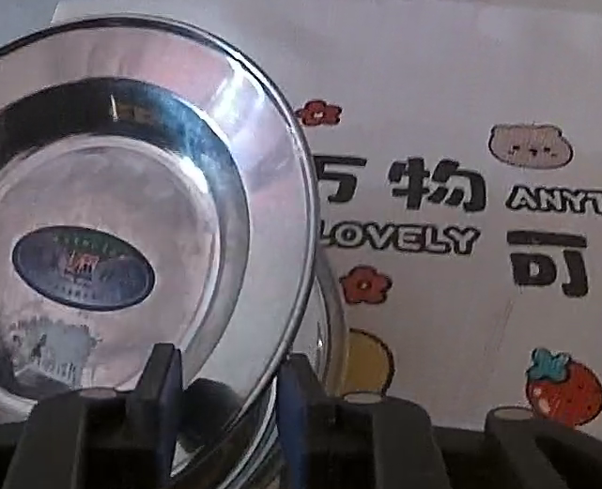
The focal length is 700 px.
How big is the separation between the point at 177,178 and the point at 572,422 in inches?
5.53

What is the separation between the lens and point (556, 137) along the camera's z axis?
30.1 centimetres

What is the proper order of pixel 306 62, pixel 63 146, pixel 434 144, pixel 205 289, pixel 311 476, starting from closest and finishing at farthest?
1. pixel 311 476
2. pixel 205 289
3. pixel 63 146
4. pixel 434 144
5. pixel 306 62

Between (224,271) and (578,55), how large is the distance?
0.27 meters

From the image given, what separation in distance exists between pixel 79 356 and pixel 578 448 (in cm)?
12.9

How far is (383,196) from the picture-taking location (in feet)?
0.92

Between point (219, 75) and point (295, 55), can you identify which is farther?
point (295, 55)

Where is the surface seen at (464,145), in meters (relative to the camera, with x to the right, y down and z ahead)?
(0.073, -0.043, 0.301)

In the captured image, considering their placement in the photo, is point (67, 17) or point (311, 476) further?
point (67, 17)

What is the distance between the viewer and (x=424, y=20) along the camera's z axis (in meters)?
0.38

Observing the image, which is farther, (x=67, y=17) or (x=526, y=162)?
(x=67, y=17)

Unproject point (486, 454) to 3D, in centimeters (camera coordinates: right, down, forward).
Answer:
(2.5, 2.8, 8.7)

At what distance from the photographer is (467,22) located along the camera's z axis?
14.64 inches

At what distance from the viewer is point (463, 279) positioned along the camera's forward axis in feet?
0.81

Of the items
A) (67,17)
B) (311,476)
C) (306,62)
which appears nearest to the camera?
(311,476)

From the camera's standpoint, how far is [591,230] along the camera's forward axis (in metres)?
0.26

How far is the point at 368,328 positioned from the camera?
0.23 m

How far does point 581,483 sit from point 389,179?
0.22 m

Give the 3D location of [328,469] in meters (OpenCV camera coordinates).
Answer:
(0.004, 0.031, 0.094)

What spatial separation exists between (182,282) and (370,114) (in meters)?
0.18

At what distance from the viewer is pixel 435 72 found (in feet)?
1.12

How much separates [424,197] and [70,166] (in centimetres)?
14.6

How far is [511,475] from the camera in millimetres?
77
